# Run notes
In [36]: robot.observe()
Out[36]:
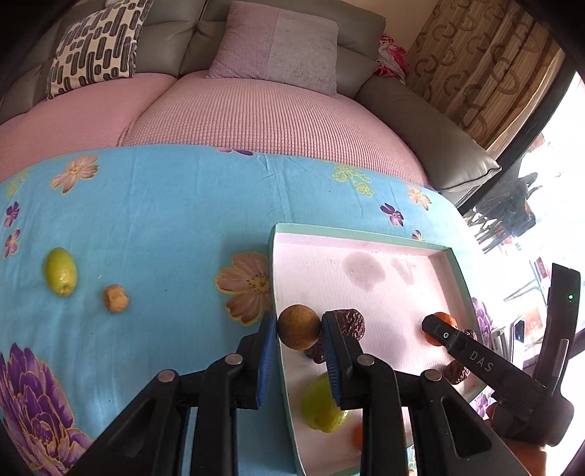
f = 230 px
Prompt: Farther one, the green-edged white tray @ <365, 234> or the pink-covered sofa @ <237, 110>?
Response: the pink-covered sofa

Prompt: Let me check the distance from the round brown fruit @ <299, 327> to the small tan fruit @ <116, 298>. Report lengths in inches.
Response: 5.9 inches

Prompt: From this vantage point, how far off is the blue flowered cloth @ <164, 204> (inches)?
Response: 8.3 inches

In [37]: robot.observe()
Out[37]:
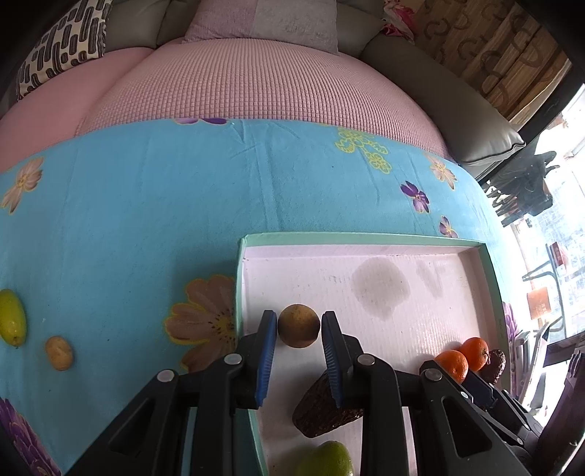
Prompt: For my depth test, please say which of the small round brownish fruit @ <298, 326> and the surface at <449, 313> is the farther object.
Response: the surface at <449, 313>

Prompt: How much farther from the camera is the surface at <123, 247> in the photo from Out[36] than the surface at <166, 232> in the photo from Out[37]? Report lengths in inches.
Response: 1.2 inches

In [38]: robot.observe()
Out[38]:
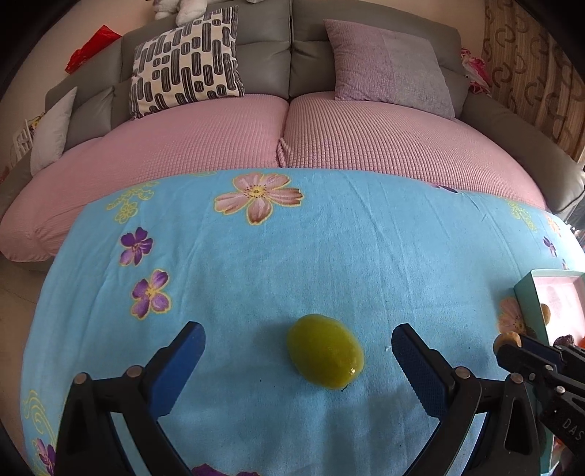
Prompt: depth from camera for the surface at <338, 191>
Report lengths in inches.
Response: 9.0 inches

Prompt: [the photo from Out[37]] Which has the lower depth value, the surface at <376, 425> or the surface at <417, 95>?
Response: the surface at <376, 425>

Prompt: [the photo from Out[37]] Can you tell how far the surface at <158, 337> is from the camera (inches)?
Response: 4.6 inches

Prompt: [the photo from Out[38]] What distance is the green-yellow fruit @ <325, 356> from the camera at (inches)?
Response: 4.4 inches

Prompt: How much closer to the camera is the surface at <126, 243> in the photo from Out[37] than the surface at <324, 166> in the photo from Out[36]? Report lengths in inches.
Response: 8.6 inches

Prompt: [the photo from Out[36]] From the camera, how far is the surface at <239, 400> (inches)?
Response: 2.5 inches

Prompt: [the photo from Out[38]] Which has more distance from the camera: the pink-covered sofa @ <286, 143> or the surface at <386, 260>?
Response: the pink-covered sofa @ <286, 143>

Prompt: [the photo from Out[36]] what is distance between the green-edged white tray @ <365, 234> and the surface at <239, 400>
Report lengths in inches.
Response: 8.7 inches

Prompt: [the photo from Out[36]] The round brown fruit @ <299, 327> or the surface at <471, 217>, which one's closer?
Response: the round brown fruit @ <299, 327>

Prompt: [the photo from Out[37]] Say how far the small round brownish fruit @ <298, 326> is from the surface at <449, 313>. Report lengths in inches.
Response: 6.8 inches

